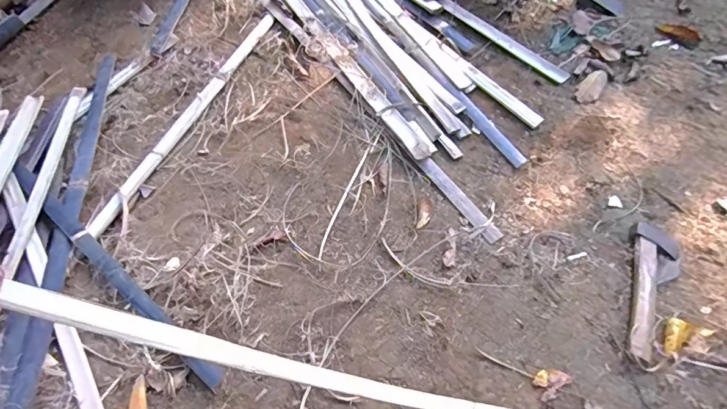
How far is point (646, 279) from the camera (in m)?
0.770
